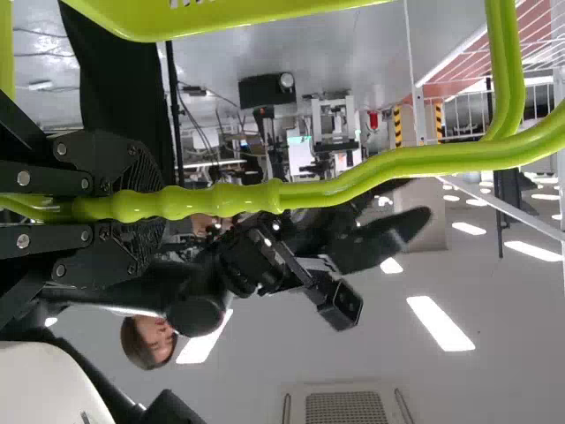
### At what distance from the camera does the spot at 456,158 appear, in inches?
5.1 inches

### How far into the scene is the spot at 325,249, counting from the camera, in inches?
13.8 inches

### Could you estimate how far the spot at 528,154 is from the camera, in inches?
5.2 inches

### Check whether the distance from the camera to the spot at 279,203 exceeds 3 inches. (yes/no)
yes

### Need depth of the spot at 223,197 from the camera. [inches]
5.7 inches

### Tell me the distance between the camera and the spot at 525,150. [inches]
5.2 inches

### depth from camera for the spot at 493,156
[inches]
5.2 inches

